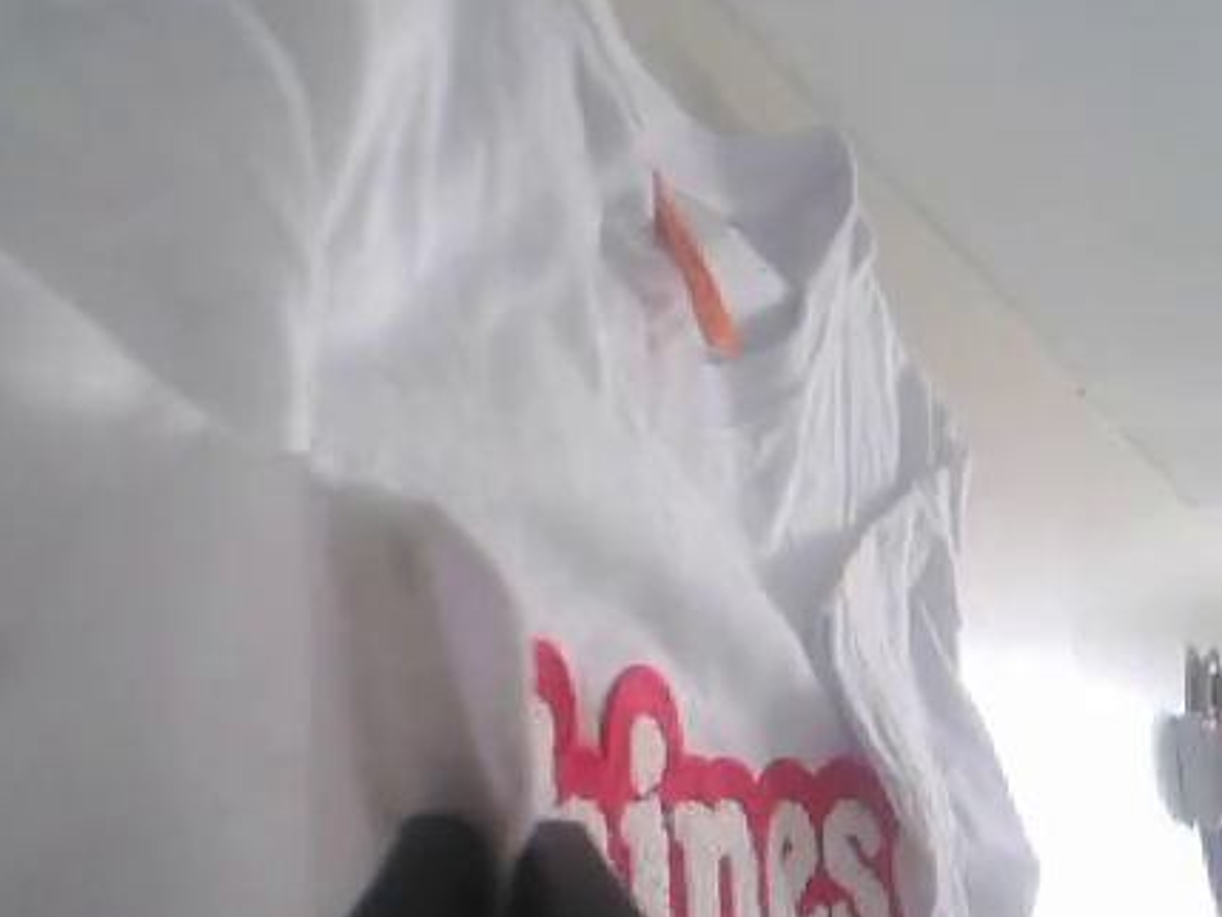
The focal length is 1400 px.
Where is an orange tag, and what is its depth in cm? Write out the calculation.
Location: (667, 220)
Edges: (655, 187), (729, 354)
Apparent size = √((729 − 655)² + (354 − 187)²) = 183 px
Real size ≈ 4.7 cm
Depth = focal length × real size ÷ apparent size = 1400 × 4.7 ÷ 183 = 36.0 cm
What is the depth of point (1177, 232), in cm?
65.5
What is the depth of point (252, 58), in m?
0.204
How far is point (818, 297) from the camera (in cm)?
41.5
